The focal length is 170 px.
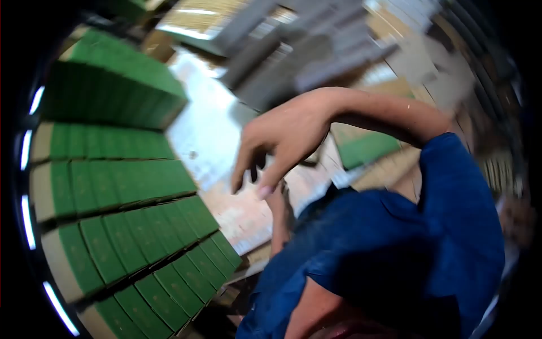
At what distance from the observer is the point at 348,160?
624 millimetres

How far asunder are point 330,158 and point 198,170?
610 mm

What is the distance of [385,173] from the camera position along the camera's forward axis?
2.173 ft

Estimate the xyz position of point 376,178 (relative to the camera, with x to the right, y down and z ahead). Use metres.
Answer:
(0.429, 0.049, 0.670)

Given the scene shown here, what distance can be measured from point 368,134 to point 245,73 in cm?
51.5

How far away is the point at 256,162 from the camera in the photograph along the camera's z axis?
0.196 metres

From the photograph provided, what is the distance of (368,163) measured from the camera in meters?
0.652

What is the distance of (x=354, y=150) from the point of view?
61.9 cm

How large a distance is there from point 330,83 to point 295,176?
0.416 meters

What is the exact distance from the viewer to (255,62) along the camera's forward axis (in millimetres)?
339

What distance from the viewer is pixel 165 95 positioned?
0.673m

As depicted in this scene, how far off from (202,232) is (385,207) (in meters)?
0.675

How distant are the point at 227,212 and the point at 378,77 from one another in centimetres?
92.4

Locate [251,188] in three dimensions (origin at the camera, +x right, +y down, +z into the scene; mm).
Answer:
(-117, 91, 733)

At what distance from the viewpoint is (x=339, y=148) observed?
624 millimetres

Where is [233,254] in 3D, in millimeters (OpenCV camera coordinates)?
(-214, 412, 732)

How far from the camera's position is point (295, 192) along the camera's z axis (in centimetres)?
69.9
